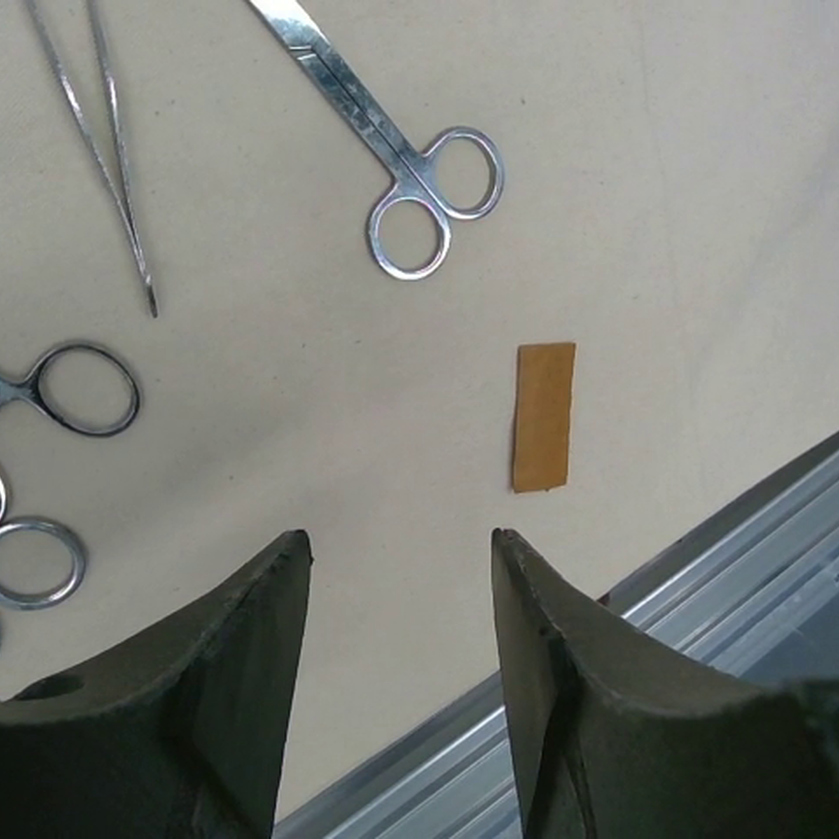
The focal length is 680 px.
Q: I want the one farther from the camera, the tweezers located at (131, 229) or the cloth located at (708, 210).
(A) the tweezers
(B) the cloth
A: B
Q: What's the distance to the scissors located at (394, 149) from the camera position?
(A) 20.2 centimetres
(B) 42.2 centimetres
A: A
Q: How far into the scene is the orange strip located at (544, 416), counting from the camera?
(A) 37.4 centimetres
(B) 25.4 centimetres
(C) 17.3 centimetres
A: B
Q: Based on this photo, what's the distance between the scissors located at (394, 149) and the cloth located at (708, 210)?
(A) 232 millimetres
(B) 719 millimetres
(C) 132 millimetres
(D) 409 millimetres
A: C
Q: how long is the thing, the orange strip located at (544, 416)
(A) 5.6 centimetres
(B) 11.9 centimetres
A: A
